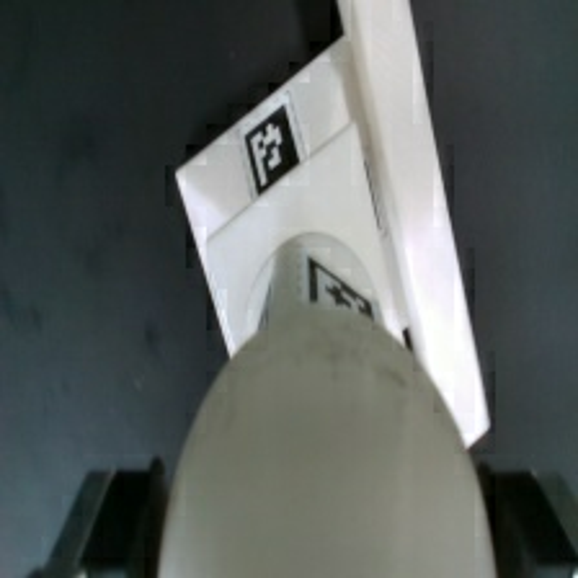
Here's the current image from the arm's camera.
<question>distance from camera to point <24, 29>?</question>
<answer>In this image, the depth of point <24, 29> is roughly 18.0 centimeters.</answer>
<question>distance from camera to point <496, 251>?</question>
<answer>In this image, the depth of point <496, 251> is roughly 21.0 centimeters.</answer>
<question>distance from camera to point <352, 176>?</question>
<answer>In this image, the depth of point <352, 176> is roughly 14.1 centimeters.</answer>
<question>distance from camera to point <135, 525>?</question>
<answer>In this image, the depth of point <135, 525> is roughly 8.3 centimeters.</answer>
